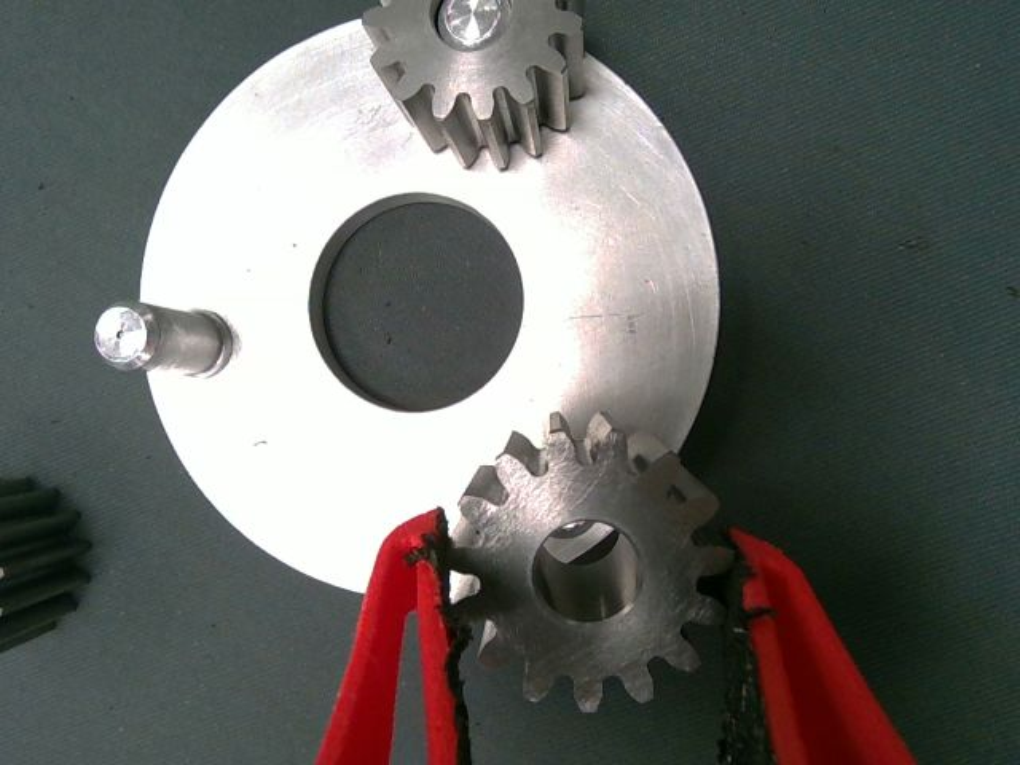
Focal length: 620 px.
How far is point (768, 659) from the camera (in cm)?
7.0
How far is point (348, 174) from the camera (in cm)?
14.0
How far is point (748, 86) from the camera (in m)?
0.140
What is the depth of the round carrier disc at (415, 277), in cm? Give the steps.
True size ≈ 13.3 cm
Opposite edges: (155, 397), (680, 156)
Size in pixels = √((680 - 155)² + (397 - 156)²) = 578 px
Distance from the camera = focal length × true size / size in pixels = 620 × 13.3 / 578 = 14.3 cm
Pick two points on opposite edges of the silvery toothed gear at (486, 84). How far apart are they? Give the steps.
True size ≈ 4.2 cm
Opposite edges: (384, 84), (584, 84)
Size in pixels = 584 - 384 = 200 px
